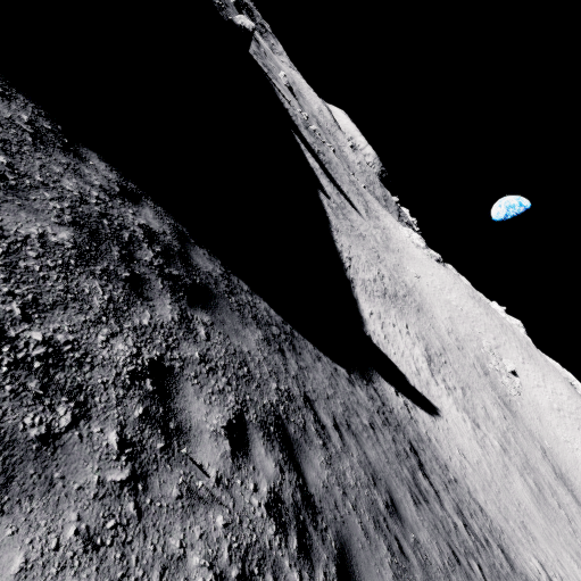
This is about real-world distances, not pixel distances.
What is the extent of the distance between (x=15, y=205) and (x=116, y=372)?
174 centimetres

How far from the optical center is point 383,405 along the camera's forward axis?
55.3 feet

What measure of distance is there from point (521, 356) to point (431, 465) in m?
59.6

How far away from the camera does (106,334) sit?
3195mm

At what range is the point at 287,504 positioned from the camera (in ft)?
12.1

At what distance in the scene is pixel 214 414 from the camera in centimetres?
372

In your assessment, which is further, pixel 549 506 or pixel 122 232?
pixel 549 506

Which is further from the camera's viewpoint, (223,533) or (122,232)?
(122,232)

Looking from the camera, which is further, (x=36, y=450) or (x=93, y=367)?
(x=93, y=367)

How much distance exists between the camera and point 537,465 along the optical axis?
34806 mm

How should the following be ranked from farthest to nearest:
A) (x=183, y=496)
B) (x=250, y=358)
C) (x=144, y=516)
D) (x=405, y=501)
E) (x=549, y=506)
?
(x=549, y=506)
(x=405, y=501)
(x=250, y=358)
(x=183, y=496)
(x=144, y=516)

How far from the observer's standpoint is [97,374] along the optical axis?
279cm

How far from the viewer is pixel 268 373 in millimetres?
6036

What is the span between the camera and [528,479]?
29432 mm

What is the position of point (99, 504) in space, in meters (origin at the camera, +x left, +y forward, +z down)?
(1.10, 2.10, 1.25)

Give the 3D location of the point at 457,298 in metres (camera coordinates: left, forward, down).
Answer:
(-32.32, 68.27, 1.82)

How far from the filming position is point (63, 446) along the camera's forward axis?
217 cm

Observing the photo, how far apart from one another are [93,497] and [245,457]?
1.75 meters

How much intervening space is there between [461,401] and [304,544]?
34996mm

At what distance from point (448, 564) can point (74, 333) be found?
8.80 m

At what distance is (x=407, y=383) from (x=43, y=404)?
91.4 feet

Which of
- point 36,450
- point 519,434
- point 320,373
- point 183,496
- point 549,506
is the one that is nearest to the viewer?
point 36,450

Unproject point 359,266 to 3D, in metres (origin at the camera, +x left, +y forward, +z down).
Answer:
(-7.98, 40.95, -2.51)
